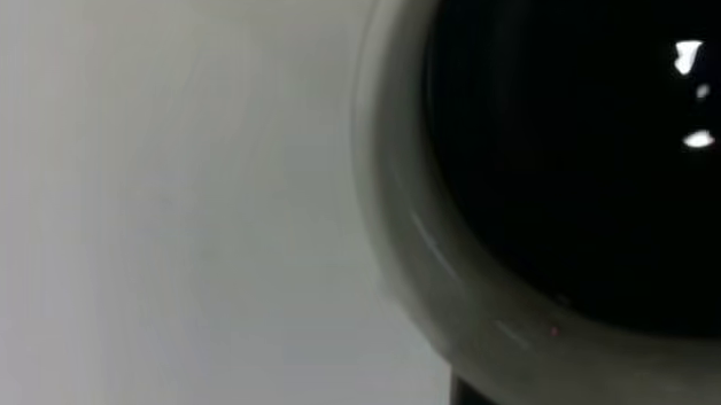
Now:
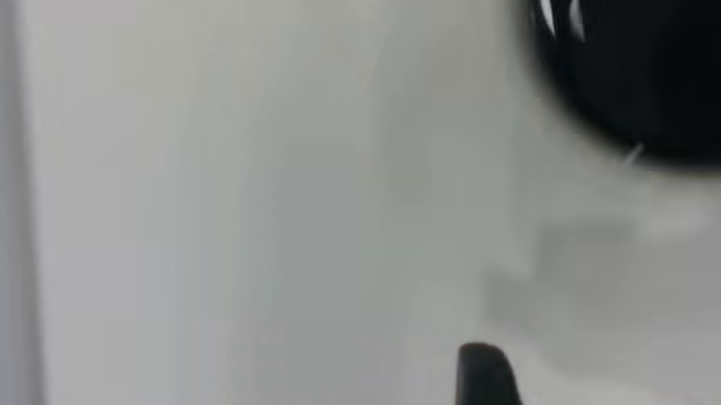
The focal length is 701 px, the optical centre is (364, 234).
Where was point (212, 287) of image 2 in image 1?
out of view
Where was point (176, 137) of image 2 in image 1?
out of view
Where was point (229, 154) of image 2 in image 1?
out of view
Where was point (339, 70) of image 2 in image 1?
out of view
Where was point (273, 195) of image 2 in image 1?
out of view
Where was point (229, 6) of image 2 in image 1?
out of view
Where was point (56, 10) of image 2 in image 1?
out of view
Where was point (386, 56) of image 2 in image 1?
out of view
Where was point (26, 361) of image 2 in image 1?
out of view
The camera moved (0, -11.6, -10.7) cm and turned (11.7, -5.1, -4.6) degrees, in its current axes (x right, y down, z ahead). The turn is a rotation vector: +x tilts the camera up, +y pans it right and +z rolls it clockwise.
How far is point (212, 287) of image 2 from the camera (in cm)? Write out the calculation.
In image 1: out of view, so can't triangulate
Depth ≈ 33.5 cm
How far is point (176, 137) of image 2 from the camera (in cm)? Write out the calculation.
In image 1: out of view, so can't triangulate
Depth ≈ 32.5 cm
